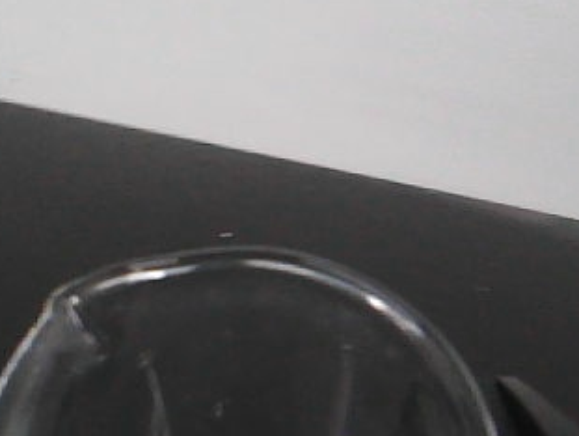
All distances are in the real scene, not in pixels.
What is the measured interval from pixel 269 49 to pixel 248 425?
0.519m

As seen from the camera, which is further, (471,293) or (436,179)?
(436,179)

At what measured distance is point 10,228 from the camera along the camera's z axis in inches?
20.60

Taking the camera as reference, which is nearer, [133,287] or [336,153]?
[133,287]

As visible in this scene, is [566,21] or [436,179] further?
[436,179]

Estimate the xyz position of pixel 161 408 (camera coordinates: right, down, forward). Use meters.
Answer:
(-0.017, 0.025, 0.121)

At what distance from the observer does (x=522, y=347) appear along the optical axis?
1.641ft

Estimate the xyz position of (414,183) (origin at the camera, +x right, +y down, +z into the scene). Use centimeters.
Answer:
(8.7, -2.4, 65.3)

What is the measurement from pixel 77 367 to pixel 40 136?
21.34 inches

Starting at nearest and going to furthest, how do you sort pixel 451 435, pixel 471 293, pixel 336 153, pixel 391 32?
pixel 451 435 → pixel 471 293 → pixel 391 32 → pixel 336 153

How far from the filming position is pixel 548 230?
24.59 inches

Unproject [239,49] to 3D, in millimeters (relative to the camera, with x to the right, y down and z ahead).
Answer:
(-35, -115, 626)

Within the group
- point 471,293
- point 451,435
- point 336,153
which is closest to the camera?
point 451,435

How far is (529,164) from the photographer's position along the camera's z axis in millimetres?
631

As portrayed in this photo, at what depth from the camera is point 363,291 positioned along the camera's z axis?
11.9 cm

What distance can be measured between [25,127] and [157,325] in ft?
1.799

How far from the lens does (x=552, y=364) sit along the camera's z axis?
1.610 ft

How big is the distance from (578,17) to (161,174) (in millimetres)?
280

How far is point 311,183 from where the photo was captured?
631 millimetres

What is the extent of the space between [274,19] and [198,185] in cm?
12.2

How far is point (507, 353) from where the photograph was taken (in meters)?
0.495

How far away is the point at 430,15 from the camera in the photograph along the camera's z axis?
1.941 ft

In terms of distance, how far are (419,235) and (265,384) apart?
47.5 cm
